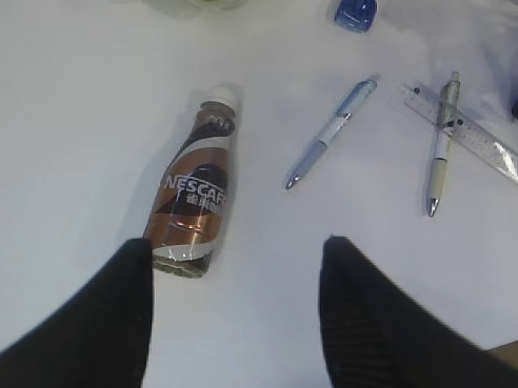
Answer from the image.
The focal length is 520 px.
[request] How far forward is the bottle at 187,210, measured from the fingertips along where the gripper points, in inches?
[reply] 9.9
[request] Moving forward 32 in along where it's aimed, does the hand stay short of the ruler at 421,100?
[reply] No.
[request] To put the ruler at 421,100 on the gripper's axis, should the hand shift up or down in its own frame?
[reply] down
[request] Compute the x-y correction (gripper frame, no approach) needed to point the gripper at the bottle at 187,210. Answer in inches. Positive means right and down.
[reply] -1.4, 4.9
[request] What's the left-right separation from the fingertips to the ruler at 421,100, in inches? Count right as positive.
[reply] 7.2
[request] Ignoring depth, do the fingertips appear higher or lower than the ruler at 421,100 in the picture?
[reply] Lower.
